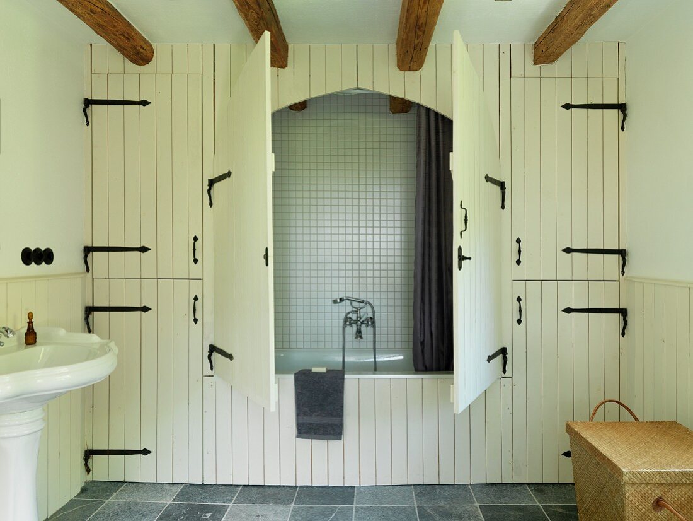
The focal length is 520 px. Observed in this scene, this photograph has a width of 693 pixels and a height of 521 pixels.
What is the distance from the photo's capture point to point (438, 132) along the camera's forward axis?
306 cm

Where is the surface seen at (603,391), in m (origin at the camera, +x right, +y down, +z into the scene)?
(1.37, 0.70, 2.78)

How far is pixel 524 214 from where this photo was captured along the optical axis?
2.79m

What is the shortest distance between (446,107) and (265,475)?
2.19 meters

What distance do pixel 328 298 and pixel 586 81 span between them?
2.14m

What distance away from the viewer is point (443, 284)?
3.07 meters

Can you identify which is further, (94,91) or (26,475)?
(94,91)

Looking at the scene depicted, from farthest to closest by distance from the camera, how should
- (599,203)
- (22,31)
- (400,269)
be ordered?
(400,269), (599,203), (22,31)

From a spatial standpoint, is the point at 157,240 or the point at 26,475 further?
the point at 157,240

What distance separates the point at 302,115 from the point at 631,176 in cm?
215

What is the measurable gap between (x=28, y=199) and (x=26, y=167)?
0.14 metres

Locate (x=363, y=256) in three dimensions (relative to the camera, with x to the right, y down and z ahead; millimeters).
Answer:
(122, -30, 3809)

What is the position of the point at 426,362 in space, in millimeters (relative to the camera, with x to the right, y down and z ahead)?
(458, 580, 2977)

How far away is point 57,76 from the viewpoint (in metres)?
2.54

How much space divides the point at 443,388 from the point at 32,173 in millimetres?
2256

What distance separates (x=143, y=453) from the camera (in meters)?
2.79

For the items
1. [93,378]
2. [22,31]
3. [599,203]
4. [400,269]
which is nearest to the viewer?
[93,378]

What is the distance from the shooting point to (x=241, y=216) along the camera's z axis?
7.82 ft

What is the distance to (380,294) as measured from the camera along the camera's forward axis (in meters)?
3.81

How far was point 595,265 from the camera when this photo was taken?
9.12 feet

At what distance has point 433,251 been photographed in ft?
10.1

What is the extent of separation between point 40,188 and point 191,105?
33.7 inches

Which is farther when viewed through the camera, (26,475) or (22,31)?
(22,31)
